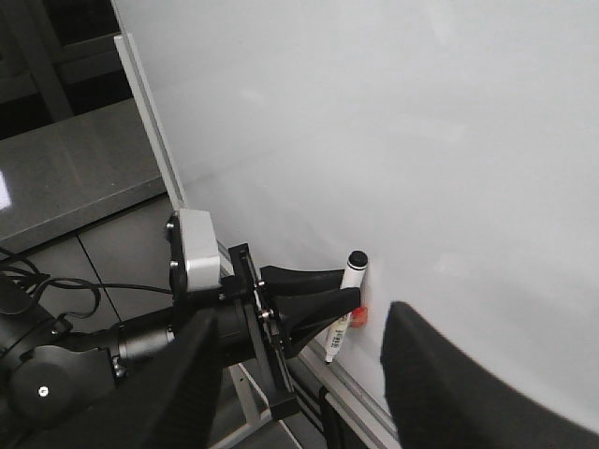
Find the distance between the whiteboard at column 420, row 141 and the camera. (Unit: mm) Leave out the unit. Answer: 262
How much extra distance from the camera does the marker at column 349, row 285 have compared with the point at column 529, row 317? (Unit: mm) Leave out the unit. Answer: 105
Estimate the true distance between the marker at column 349, row 285 and the whiteboard at column 420, row 141. (Unit: mm) Leave out the unit. Answer: 137
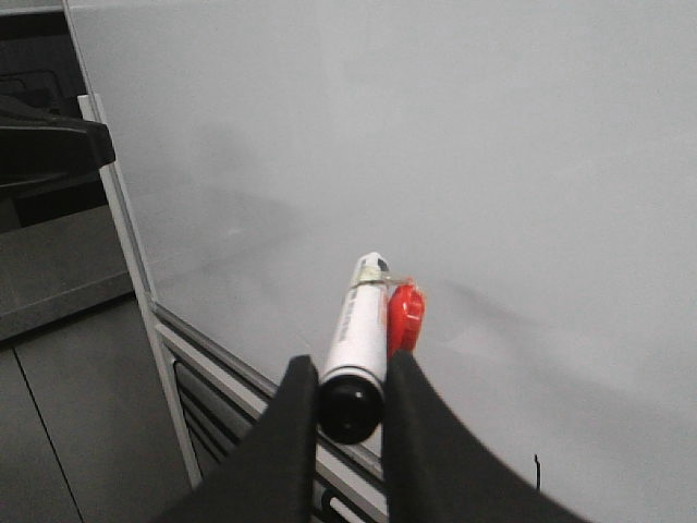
Find the distance between the point at column 196, row 307 and the camera. (Unit: mm) Leave out the unit. Answer: 672
How much extra distance from the camera does the point at column 175, row 141 have compared with the stroke at column 538, row 466? (Unit: mm) Leave out the unit. Answer: 253
Estimate the true distance between the stroke at column 538, row 466 and the white marker at column 356, row 326. (Unit: mm) Leave out the unit. Answer: 237
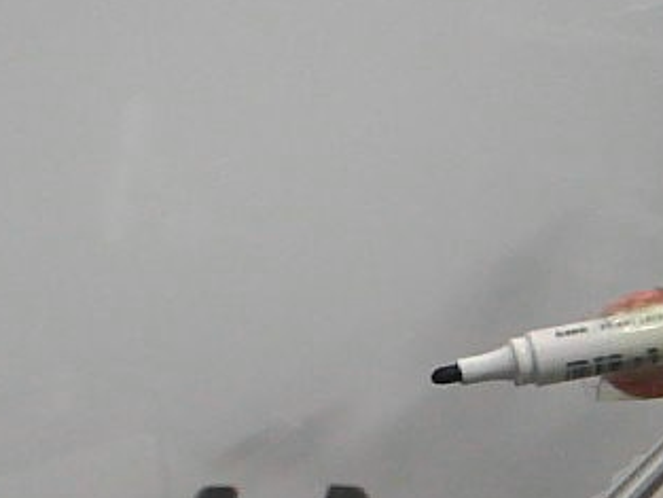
Find the distance between the board at column 132, row 117 and the camera. (Unit: mm) Leave out the unit. Answer: 272
How much extra distance from the camera does the point at column 528, row 395 have compared with the point at column 431, row 367? (Unit: mm) Leave out the unit. Answer: 74
Estimate the true distance between the board at column 132, row 117 and the point at column 140, row 325. (Unit: mm) Leave out the unit. Answer: 59
